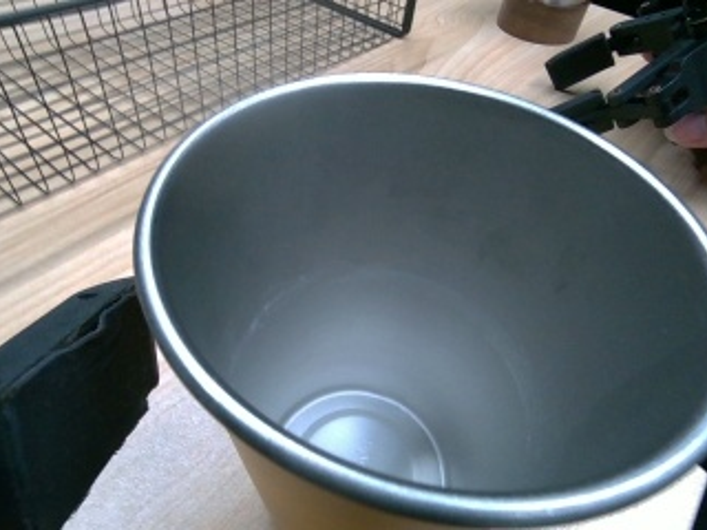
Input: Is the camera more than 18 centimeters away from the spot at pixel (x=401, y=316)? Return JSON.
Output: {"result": false}
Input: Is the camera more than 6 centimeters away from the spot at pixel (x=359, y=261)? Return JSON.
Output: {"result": true}
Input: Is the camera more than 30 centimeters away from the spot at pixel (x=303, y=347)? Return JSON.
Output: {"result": false}
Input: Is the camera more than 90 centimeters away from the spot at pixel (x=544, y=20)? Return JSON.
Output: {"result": false}
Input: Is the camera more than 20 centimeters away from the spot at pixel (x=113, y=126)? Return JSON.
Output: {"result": true}
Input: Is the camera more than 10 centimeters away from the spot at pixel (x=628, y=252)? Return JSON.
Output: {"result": false}
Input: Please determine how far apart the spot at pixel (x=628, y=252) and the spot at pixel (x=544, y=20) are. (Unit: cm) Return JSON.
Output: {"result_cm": 39.3}
